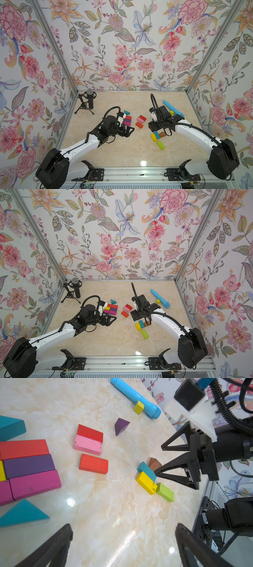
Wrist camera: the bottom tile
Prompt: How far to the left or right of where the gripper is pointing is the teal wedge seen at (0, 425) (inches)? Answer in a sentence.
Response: Compared with the fingertips, the teal wedge seen at (0, 425) sits off to the side by 7.3 inches left.

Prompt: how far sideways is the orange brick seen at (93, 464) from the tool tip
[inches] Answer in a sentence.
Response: Taken left-right from the claw, the orange brick seen at (93, 464) is located 2.6 inches left.

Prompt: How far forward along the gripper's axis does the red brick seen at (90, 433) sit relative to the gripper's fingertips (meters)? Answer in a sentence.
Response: The red brick seen at (90, 433) lies ahead of the gripper tips, along the gripper axis, by 0.204 meters.

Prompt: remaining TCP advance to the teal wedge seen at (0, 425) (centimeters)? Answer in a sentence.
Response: Along the tool axis, the teal wedge seen at (0, 425) sits beyond the tool tip by 10.8 centimeters.

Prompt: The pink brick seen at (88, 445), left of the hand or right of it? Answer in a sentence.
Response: Measured against the claw, the pink brick seen at (88, 445) lies left.

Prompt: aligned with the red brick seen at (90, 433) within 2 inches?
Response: no

